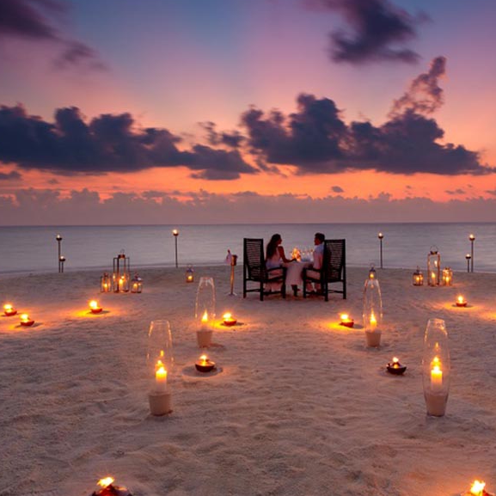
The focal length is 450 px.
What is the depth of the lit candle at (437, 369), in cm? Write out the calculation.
Edges: (436, 355), (436, 386)
Physical size ≈ 26.3 cm
Size in the image = 386 - 355 = 31 px
Depth = focal length · physical size / size in the image = 450 · 26.3 / 31 = 381.8 cm
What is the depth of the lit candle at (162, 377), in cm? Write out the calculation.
Edges: (161, 360), (161, 390)
Physical size ≈ 25.9 cm
Size in the image = 390 - 360 = 30 px
Depth = focal length · physical size / size in the image = 450 · 25.9 / 30 = 388.5 cm
